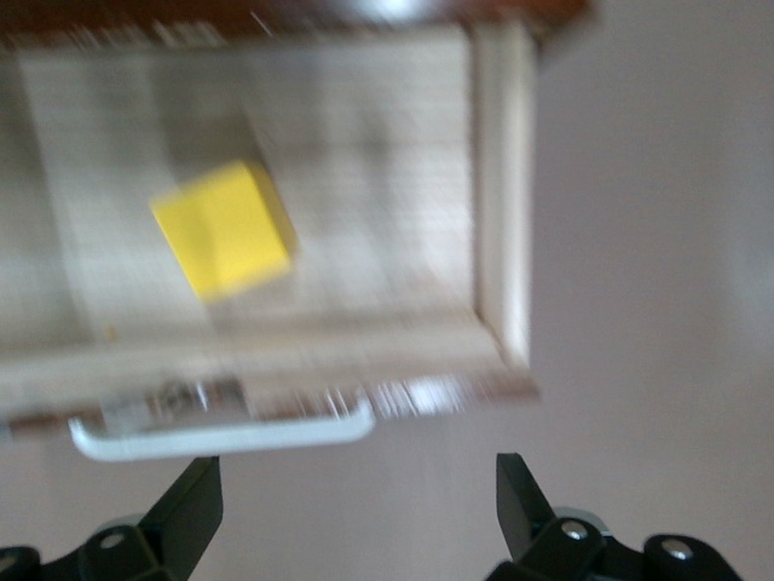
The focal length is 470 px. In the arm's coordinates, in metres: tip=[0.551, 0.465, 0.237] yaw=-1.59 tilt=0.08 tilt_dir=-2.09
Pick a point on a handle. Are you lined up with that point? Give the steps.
Handle: at (213, 441)
Spot straight below the gripper: (357, 400)
Offset right in the picture ≈ -0.074 m
Offset up in the picture ≈ -0.025 m
Picture right, in the arm's axes = (cos(yaw), sin(yaw)) = (cos(-1.59), sin(-1.59)) = (-0.019, -1.000)
Picture up, in the arm's axes = (-sin(yaw), cos(yaw)) = (1.000, -0.019)
Move = offset right × picture right + offset up × picture up = -0.074 × (-0.019, -1.000) + (-0.025) × (1.000, -0.019) = (-0.024, 0.074) m
Target = tip + move = (0.551, 0.465) + (-0.024, 0.074) = (0.527, 0.539) m
Distance to move = √((-0.024)² + 0.074²) = 0.078 m
Lined up (within 0.02 m)? 0.078 ≥ 0.02, so no
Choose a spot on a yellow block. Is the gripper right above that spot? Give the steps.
Yellow block: at (226, 229)
Spot straight below the gripper: (357, 400)
Offset right in the picture ≈ -0.062 m
Offset up in the picture ≈ 0.080 m
Picture right, in the arm's axes = (cos(yaw), sin(yaw)) = (cos(-1.59), sin(-1.59)) = (-0.019, -1.000)
Picture up, in the arm's axes = (-sin(yaw), cos(yaw)) = (1.000, -0.019)
Move = offset right × picture right + offset up × picture up = -0.062 × (-0.019, -1.000) + 0.080 × (1.000, -0.019) = (0.081, 0.060) m
Target = tip + move = (0.551, 0.465) + (0.081, 0.060) = (0.632, 0.525) m
Distance to move = √(0.081² + 0.060²) = 0.101 m
Lined up (within 0.02 m)? 0.101 ≥ 0.02, so no
